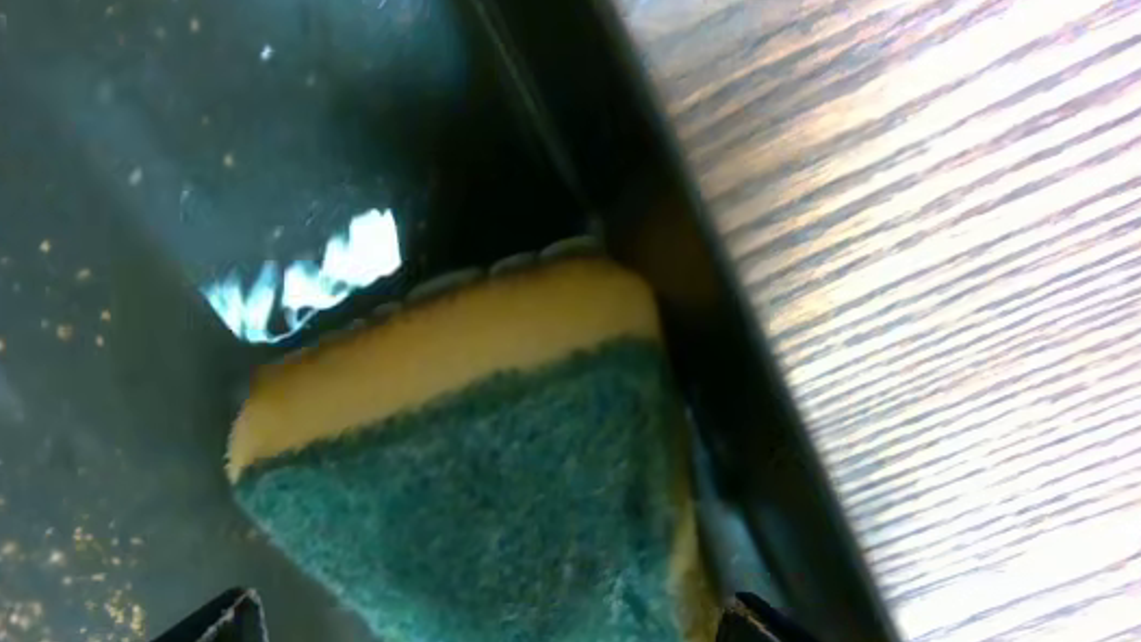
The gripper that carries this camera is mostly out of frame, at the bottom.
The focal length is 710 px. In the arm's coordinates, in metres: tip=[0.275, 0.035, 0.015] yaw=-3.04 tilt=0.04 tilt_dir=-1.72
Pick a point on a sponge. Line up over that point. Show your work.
Sponge: pixel (473, 482)
Going straight down, the gripper lands at: (484, 628)
Gap right in the picture ≈ -0.001 m
Gap up in the picture ≈ 0.025 m
Picture right, in the arm's axes = (cos(yaw), sin(yaw)) = (cos(-3.04), sin(-3.04)) = (-0.995, -0.101)
Picture up, in the arm's axes = (-sin(yaw), cos(yaw)) = (0.101, -0.995)
Move = gap right × picture right + gap up × picture up = -0.001 × (-0.995, -0.101) + 0.025 × (0.101, -0.995) = (0.004, -0.025) m
Goal = tip + move = (0.275, 0.035) + (0.004, -0.025) = (0.279, 0.010) m
Distance to move = √(0.004² + (-0.025)²) = 0.025 m
Lined up before the move (within 0.02 m)? 0.025 ≥ 0.02, so no
